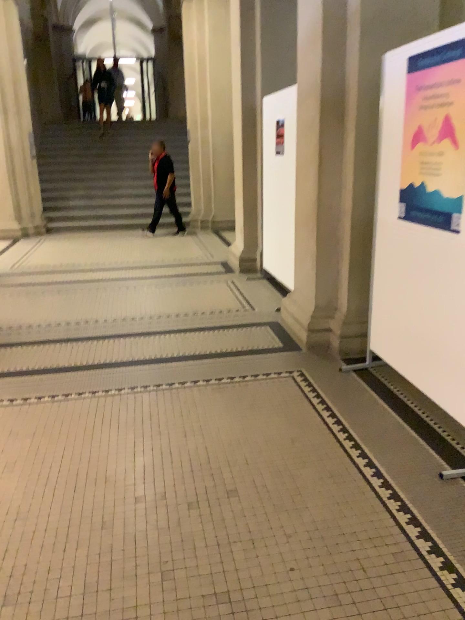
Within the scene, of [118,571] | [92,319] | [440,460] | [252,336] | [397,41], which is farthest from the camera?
[92,319]

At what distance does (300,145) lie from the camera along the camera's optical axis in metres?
3.67

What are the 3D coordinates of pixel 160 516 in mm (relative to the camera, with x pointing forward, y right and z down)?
(2119, -293, 871)

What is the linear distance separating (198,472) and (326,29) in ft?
9.27

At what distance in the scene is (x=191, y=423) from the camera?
9.32 feet

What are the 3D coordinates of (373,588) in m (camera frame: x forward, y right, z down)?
(1.73, 0.47, 0.95)

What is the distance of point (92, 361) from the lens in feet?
12.1

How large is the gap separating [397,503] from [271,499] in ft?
1.71

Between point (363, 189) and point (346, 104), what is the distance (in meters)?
0.55

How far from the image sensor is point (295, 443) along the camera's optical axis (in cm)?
262

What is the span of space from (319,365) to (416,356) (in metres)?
0.83

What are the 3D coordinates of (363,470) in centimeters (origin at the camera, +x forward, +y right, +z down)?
(238, 61, 77)

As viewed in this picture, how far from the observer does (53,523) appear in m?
2.10

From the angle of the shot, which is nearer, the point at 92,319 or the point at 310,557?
the point at 310,557

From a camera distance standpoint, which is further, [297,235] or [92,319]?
[92,319]

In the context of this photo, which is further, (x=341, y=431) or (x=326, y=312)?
(x=326, y=312)

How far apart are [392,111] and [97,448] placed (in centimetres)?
239

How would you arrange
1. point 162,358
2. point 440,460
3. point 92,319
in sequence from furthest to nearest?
point 92,319 → point 162,358 → point 440,460

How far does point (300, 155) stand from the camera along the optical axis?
3.68 meters

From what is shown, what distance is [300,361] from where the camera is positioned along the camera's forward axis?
3.63 metres

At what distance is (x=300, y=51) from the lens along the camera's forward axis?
3561 mm

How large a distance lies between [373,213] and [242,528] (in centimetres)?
215

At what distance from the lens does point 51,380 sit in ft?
11.1
